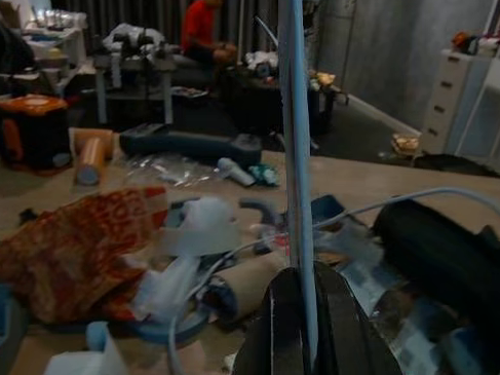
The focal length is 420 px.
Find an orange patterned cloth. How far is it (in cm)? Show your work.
Position in the image: (63, 261)
Edges: (73, 203), (80, 319)
Size in the image = sqrt((80 - 73)^2 + (319 - 203)^2) = 116 px
True size: about 8.5 cm
Depth = focal length * true size / size in the image = 420 * 8.5 / 116 = 30.8 cm
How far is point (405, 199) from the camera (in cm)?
35.7
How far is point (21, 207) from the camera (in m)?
0.459
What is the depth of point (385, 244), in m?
0.325
